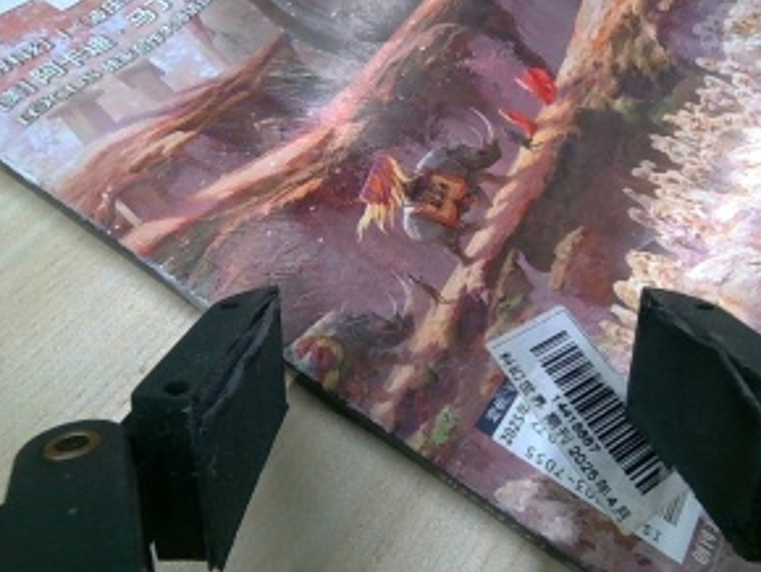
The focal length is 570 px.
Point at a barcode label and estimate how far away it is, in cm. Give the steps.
Position in the image: (568, 384)
Edge pixels: (528, 325), (658, 510)
Size in pixels = √((658 - 528)² + (510 - 325)²) = 226 px
True size ≈ 4.0 cm
Depth = focal length × true size / size in pixels = 570 × 4.0 / 226 = 10.1 cm
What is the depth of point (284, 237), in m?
0.119
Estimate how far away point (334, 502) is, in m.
0.098
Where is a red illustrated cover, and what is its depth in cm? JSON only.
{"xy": [460, 158], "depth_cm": 13.4}
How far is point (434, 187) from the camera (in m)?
0.129
